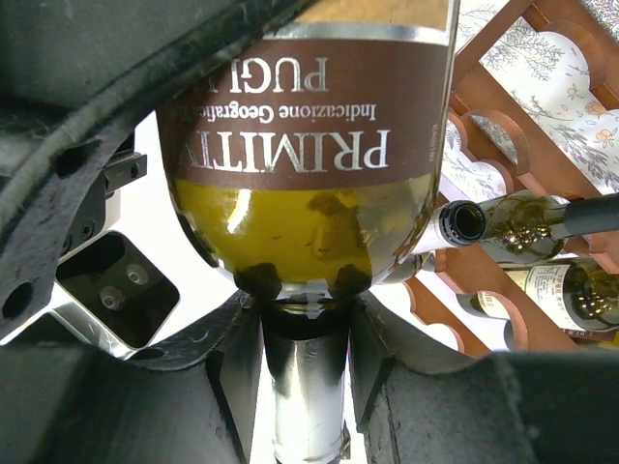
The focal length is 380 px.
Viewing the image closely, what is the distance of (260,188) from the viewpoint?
7.8 centimetres

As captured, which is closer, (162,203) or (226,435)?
(226,435)

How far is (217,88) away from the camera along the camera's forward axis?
6.9 centimetres

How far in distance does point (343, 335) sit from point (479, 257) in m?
0.213

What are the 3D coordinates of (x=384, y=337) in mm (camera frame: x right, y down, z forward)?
(17, 23, 85)

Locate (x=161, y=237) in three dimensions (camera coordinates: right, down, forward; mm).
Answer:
(-255, 3, 639)

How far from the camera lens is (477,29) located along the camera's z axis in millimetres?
416

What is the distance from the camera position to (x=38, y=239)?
0.215ft

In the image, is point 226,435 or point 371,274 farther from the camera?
point 371,274

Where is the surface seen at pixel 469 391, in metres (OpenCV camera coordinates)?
(0.018, 0.018, 0.042)

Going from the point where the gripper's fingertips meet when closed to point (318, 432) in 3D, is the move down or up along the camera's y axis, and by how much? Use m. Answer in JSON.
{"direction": "down", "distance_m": 0.048}

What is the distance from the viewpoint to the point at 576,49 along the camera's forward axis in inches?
14.04

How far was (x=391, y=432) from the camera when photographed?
0.067 meters

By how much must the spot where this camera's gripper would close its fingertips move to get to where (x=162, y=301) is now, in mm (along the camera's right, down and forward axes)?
(-61, 8, 9)

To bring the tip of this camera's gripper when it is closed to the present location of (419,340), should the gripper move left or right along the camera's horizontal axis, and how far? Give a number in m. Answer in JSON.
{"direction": "right", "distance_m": 0.026}

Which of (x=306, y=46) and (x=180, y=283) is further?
(x=180, y=283)

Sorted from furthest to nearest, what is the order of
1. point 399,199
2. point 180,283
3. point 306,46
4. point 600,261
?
point 180,283 > point 600,261 > point 399,199 > point 306,46

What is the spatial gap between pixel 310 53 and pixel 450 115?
20.71 inches

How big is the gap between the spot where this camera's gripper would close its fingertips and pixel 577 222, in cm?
26.8

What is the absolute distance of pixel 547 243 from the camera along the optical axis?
0.336m

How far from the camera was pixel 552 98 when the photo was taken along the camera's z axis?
41.5cm

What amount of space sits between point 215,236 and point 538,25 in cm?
36.8

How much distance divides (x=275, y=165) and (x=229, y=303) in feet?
0.168

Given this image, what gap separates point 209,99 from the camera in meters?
0.071

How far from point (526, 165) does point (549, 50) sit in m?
0.161

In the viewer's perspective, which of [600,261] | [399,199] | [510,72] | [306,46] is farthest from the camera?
[510,72]
